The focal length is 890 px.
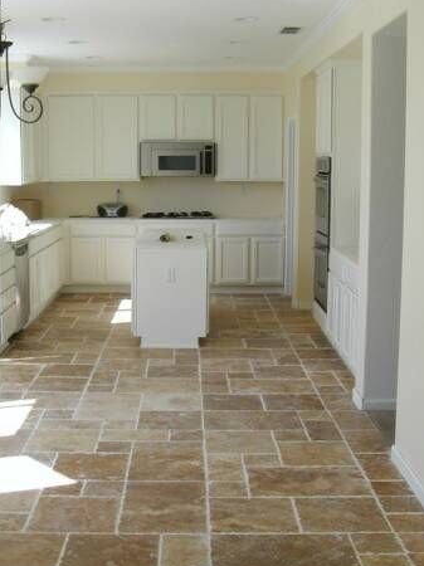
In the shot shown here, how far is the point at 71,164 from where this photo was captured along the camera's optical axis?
1050cm

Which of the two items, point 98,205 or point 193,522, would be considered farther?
point 98,205

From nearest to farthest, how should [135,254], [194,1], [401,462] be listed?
1. [401,462]
2. [194,1]
3. [135,254]

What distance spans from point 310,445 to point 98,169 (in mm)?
6191

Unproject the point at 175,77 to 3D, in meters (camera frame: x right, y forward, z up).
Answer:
(-0.43, 10.46, 2.42)

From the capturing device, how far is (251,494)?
436 cm

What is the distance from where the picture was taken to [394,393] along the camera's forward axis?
579cm

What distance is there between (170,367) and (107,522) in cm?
299

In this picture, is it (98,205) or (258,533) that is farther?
(98,205)

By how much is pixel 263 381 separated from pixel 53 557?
311 cm

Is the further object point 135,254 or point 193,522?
point 135,254

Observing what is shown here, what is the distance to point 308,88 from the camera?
30.0ft

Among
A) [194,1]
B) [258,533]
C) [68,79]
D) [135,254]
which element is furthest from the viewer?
[68,79]

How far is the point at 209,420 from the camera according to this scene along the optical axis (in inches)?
220

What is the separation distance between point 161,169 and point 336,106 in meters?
3.35

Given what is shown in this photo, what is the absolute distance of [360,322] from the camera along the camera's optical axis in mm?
5889

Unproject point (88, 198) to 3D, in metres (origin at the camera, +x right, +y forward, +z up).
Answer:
(-1.52, 10.96, 1.05)

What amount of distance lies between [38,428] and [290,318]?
4086 mm

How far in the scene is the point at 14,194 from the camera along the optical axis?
1049 cm

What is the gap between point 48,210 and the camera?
10956 mm

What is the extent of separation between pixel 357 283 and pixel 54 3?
2.83m

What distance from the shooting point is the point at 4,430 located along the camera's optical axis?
17.5 ft

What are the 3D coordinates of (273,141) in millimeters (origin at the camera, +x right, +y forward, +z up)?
(726, 10506, 1668)
